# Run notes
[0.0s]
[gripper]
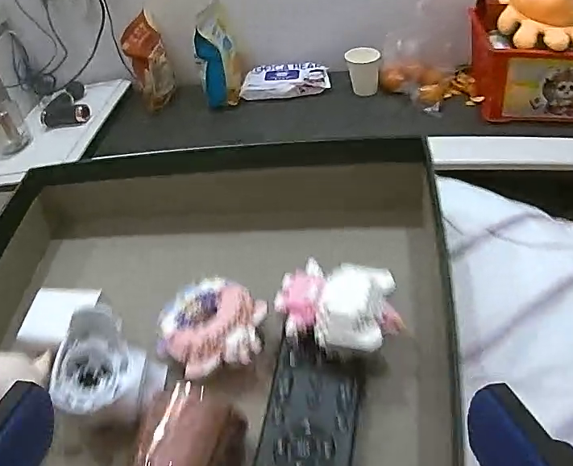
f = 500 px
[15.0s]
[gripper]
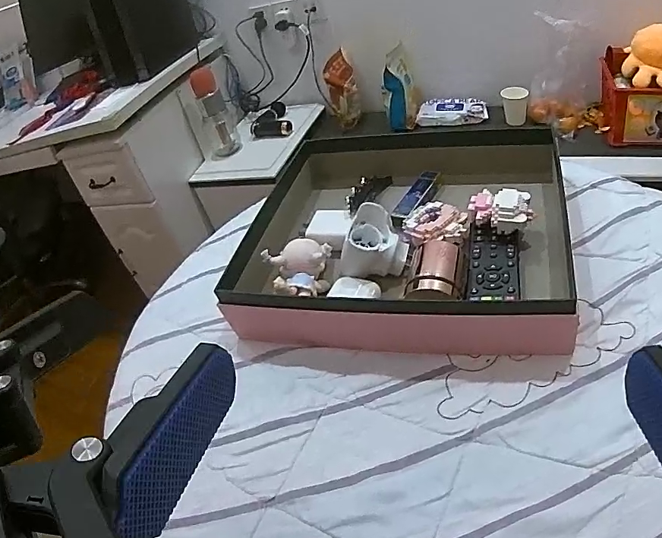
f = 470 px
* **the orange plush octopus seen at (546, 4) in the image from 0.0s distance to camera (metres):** 0.753
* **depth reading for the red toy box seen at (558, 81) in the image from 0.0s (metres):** 0.812
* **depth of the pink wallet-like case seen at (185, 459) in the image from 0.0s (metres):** 0.181
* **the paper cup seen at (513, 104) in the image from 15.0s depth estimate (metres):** 1.083
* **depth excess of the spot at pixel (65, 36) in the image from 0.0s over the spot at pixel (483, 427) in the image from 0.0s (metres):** 1.004
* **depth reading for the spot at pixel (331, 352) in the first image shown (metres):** 0.230
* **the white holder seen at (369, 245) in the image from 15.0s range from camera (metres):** 0.413
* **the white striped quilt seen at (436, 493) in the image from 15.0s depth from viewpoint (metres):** 0.269
